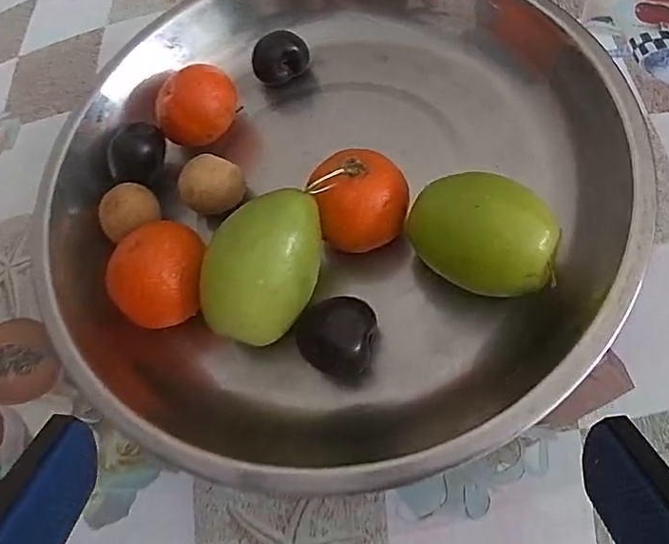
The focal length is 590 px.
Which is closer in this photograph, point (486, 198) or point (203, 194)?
point (486, 198)

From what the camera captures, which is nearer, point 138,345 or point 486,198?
point 486,198

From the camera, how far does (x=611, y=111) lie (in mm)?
192

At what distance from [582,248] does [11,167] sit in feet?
0.918

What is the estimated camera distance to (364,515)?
7.07 inches

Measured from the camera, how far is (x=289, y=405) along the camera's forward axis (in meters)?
0.199

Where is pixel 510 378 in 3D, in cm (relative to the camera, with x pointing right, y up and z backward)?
(5.6, -3.4, -17.6)

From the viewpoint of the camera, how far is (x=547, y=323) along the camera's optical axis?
18.5cm

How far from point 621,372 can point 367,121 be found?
146mm

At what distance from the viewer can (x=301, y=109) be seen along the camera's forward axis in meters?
0.254

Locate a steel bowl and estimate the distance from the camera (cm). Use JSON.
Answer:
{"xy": [529, 58], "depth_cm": 22.6}

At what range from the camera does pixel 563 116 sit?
0.216 meters

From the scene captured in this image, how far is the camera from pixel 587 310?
168 millimetres

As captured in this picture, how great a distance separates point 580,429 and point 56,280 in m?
0.196

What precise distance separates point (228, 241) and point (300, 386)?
0.057 meters

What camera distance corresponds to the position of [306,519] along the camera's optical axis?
0.598ft

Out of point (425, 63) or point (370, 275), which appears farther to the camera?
point (425, 63)

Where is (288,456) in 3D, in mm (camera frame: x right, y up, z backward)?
(-14, -56, -170)
